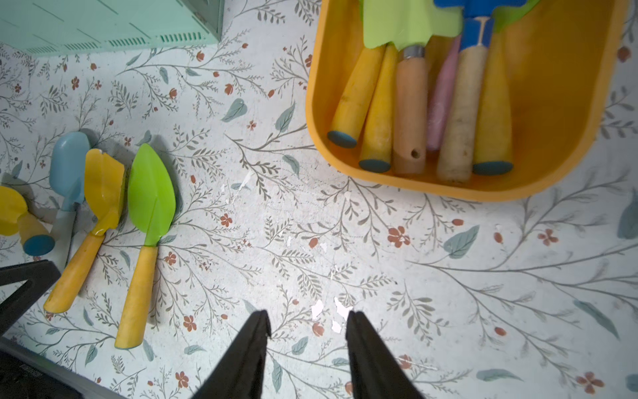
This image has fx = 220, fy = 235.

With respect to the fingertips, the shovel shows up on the left side of the frame.
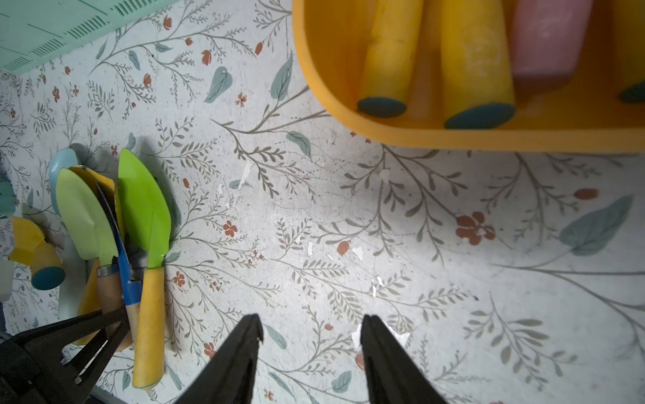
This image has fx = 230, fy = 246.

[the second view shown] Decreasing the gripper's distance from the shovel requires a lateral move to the left.
